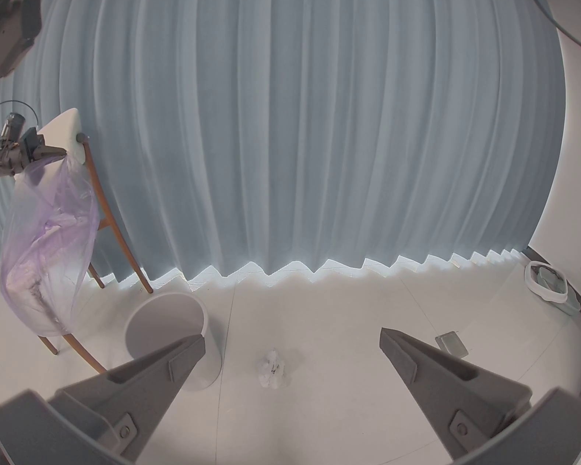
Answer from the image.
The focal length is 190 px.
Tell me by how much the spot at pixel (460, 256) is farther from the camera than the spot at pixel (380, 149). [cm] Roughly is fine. approx. 27cm
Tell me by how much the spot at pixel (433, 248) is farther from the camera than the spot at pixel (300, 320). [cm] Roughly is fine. approx. 17cm
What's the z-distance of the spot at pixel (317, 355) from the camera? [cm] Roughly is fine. approx. 53cm
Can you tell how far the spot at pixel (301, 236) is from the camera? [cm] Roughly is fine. approx. 81cm
